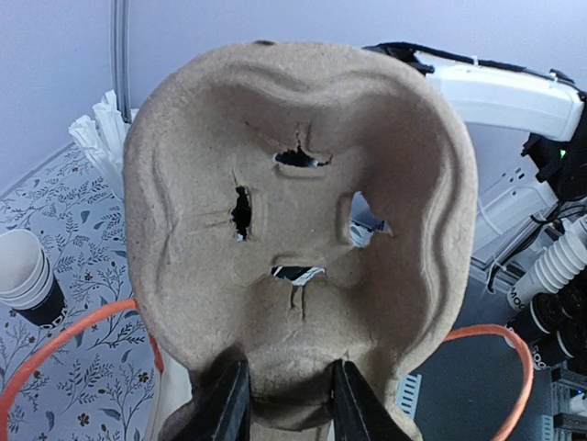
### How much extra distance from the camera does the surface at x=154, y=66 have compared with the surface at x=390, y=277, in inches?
Looks like 21.0 in.

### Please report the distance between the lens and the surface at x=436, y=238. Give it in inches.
The surface at x=436, y=238 sits about 3.2 in away.

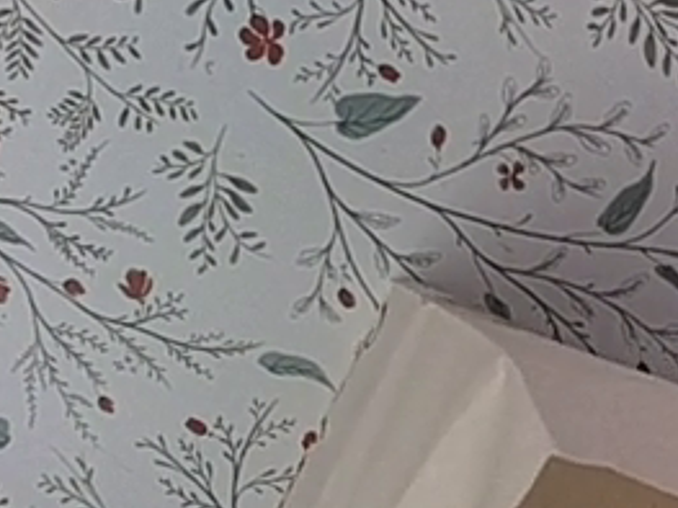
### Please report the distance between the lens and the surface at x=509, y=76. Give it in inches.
The surface at x=509, y=76 sits about 13.1 in away.

